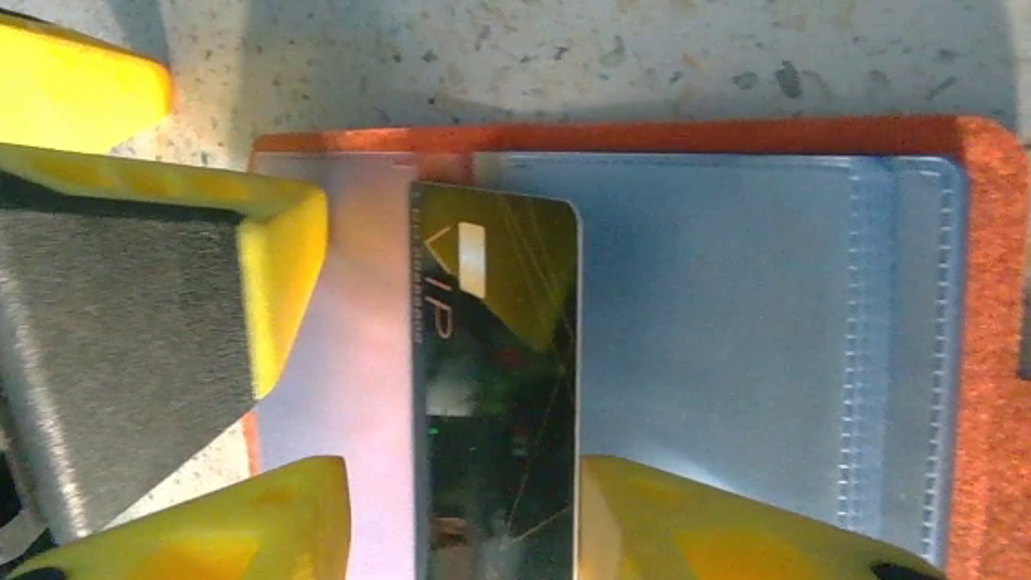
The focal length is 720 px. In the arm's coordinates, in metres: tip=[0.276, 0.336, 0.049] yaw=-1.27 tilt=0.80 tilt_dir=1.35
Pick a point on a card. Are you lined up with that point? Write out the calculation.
Card: at (494, 330)
Spot straight below the gripper: (564, 439)
Gap right in the picture ≈ -0.013 m
Gap up in the picture ≈ 0.016 m
Picture right, in the arm's axes = (cos(yaw), sin(yaw)) = (cos(-1.27), sin(-1.27)) = (0.296, -0.955)
Picture up, in the arm's axes = (-sin(yaw), cos(yaw)) = (0.955, 0.296)
Move = gap right · picture right + gap up · picture up = -0.013 · (0.296, -0.955) + 0.016 · (0.955, 0.296) = (0.011, 0.017) m
Goal = tip + move = (0.276, 0.336) + (0.011, 0.017) = (0.287, 0.353) m
Distance to move = √(0.011² + 0.017²) = 0.02025 m
Lined up (within 0.02 m)? 0.02025 ≥ 0.02, so no
